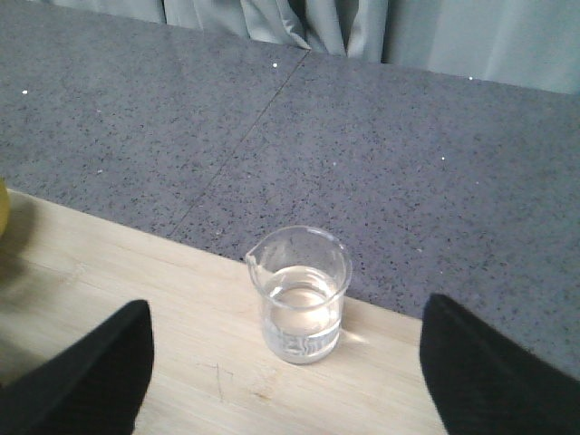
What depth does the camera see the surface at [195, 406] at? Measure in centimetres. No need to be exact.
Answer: 23
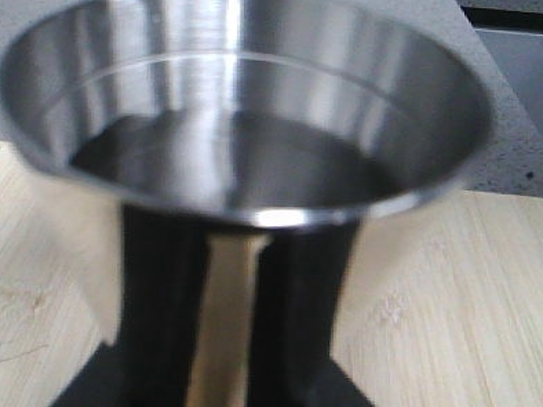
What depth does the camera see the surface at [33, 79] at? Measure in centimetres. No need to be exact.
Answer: 7
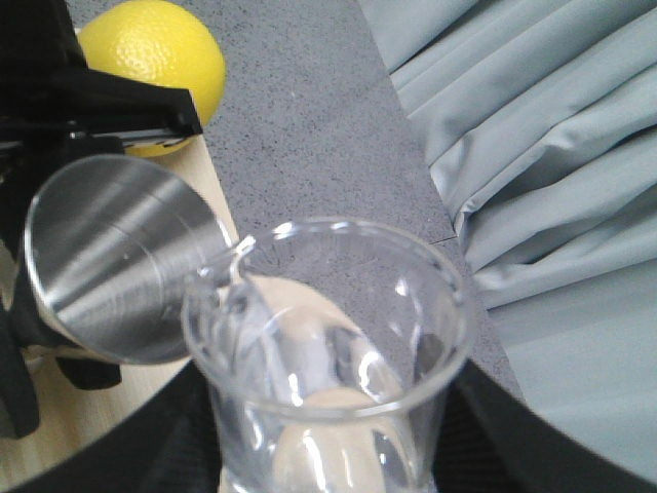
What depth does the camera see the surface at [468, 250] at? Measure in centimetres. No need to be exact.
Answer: 56
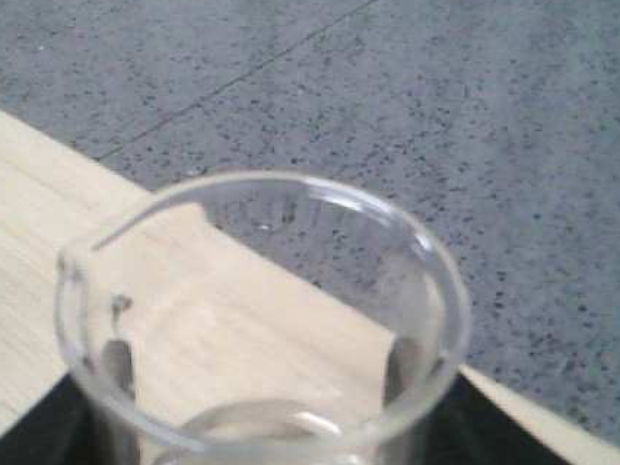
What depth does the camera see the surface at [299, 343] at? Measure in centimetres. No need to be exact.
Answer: 11
